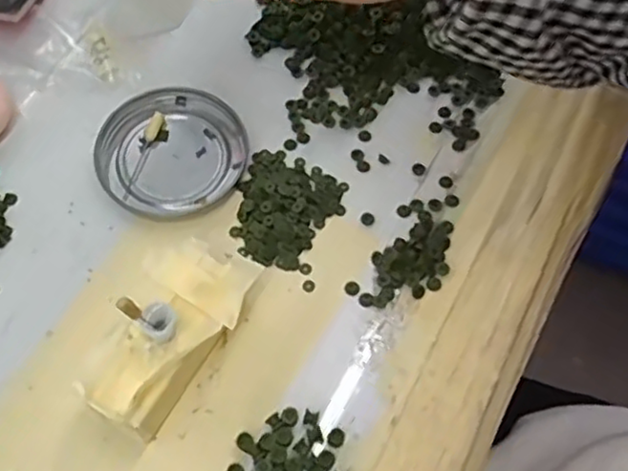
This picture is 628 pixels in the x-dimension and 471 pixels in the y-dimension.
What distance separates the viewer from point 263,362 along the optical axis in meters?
0.317

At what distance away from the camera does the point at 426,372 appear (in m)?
0.320

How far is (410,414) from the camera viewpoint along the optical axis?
0.311m

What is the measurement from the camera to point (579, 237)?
0.364 metres

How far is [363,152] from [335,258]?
0.212 feet

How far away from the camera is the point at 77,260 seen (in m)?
0.334

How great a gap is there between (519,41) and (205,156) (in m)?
0.167

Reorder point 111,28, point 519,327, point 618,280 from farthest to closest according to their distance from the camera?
point 618,280
point 111,28
point 519,327

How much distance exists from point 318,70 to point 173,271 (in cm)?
15.7

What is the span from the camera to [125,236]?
1.113 feet

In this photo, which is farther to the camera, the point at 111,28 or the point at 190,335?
the point at 111,28

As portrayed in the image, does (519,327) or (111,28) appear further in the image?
(111,28)

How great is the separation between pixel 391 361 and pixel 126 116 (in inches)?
7.53

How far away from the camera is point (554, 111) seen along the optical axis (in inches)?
15.06

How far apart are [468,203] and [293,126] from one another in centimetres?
10.2

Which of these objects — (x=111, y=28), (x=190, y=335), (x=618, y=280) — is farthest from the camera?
(x=618, y=280)

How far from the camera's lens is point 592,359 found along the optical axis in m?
1.131

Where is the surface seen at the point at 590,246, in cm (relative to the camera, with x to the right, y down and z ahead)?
(43.9, 1.7, 112.7)

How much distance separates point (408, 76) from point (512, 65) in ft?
0.276

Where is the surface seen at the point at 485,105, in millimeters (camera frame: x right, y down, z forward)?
(94, -73, 385)

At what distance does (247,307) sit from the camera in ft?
1.074

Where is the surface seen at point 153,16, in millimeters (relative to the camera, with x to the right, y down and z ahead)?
(-94, -127, 384)
